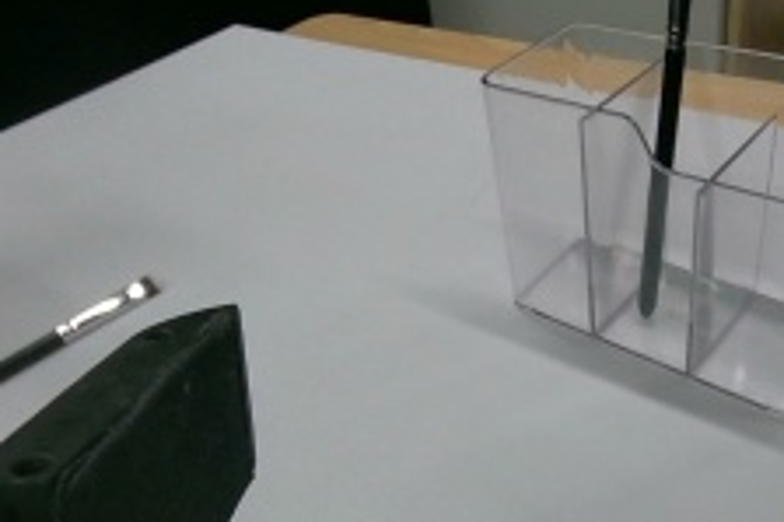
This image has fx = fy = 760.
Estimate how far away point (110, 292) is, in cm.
36.3
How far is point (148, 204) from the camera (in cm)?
42.5
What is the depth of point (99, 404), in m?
0.07
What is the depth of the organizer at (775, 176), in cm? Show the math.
Physical size ≈ 11.3 cm
Opposite edges: (632, 351), (710, 46)
Size in the image = sqrt((710 - 632)^2 + (351 - 46)^2) = 315 px
Depth = focal length * physical size / size in the image = 760 * 11.3 / 315 = 27.3 cm
